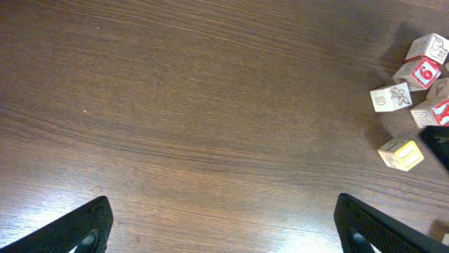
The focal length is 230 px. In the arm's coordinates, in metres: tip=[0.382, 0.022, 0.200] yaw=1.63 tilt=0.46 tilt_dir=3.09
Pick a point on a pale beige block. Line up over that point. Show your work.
Pale beige block: at (429, 46)
Where the gripper would land: (215, 151)
Gap right in the image: about 0.272 m
Gap up in the image: about 0.138 m
Image right, in the arm's axes = (cos(yaw), sin(yaw)) = (cos(1.63), sin(1.63)) = (-0.059, 0.998)
Image up, in the arm's axes = (-sin(yaw), cos(yaw)) = (-0.998, -0.059)
Move = gap right * image right + gap up * image up = 0.272 * (-0.059, 0.998) + 0.138 * (-0.998, -0.059) = (-0.154, 0.263) m
Goal = tip + move = (0.382, 0.022) + (-0.154, 0.263) = (0.228, 0.285) m
Length of the move = sqrt((-0.154)^2 + 0.263^2) = 0.305 m
Lined up before moving (within 0.02 m)? 0.305 >= 0.02, so no
